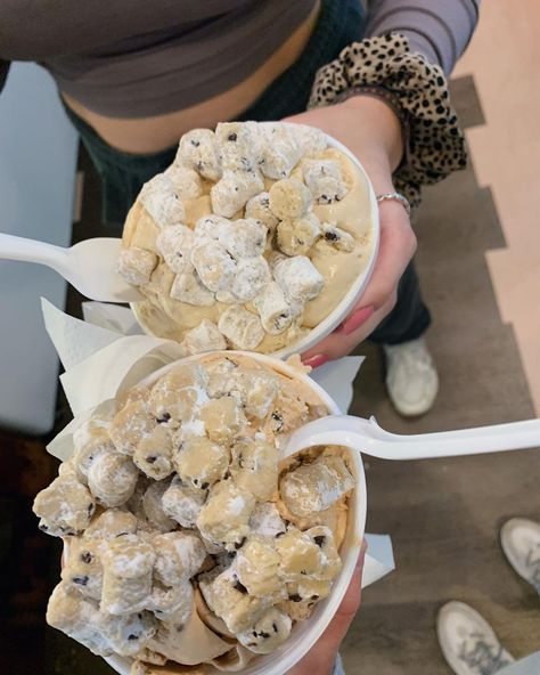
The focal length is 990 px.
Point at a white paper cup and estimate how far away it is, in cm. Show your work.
Position in the image: (350, 293)
Endpoints: (272, 355), (377, 206)
Size in the image = sqrt((377 - 272)**2 + (355 - 206)**2) = 182 px
Physical size ~ 7.0 cm
Distance from the camera = focal length * physical size / size in the image = 990 * 7.0 / 182 = 38.1 cm
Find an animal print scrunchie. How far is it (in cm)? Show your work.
Position in the image: (412, 99)
Endpoints: (353, 42), (453, 170)
Size in the image = sqrt((453 - 353)**2 + (170 - 42)**2) = 162 px
Physical size ~ 7.3 cm
Distance from the camera = focal length * physical size / size in the image = 990 * 7.3 / 162 = 44.6 cm
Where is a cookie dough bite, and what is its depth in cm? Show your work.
Position in the image: (127, 575)
Endpoints: (121, 613), (133, 535)
Size in the image = sqrt((133 - 121)**2 + (613 - 535)**2) = 79 px
Physical size ~ 2.5 cm
Distance from the camera = focal length * physical size / size in the image = 990 * 2.5 / 79 = 31.3 cm
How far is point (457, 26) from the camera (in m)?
0.464
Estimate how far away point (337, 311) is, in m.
0.384
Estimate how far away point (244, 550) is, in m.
0.324
